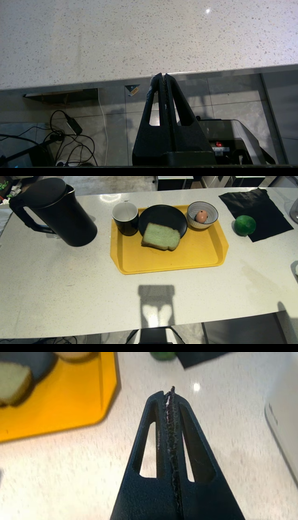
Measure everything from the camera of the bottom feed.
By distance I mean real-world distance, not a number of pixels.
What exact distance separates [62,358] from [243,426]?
386 mm

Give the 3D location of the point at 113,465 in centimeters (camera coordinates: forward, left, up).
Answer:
(42.3, 5.7, -4.6)

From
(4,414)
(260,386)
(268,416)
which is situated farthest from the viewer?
(4,414)

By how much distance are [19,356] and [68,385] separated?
0.150 metres

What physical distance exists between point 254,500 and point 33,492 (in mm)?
333

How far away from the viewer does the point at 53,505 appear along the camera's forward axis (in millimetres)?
406

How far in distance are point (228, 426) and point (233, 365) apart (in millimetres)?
129

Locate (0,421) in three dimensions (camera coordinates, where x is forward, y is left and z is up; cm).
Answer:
(49.1, 28.4, 2.8)

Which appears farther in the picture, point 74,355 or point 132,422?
point 74,355

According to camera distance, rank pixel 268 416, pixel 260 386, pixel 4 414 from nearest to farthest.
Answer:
pixel 268 416 < pixel 260 386 < pixel 4 414

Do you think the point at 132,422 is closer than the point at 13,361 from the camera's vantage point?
Yes

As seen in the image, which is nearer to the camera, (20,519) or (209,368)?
(20,519)

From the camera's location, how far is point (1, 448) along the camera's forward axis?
0.465 m

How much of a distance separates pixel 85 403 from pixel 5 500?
206 millimetres

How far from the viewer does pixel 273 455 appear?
0.402 metres

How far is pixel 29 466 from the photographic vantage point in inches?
17.37

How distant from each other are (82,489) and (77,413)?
142mm

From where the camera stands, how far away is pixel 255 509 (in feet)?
1.218

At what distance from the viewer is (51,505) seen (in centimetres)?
40.6

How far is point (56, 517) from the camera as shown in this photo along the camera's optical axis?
1.305 feet

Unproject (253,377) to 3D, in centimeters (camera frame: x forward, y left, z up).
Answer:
(46.3, -18.5, 10.5)

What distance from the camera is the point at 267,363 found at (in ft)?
1.549

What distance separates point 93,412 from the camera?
0.473 metres
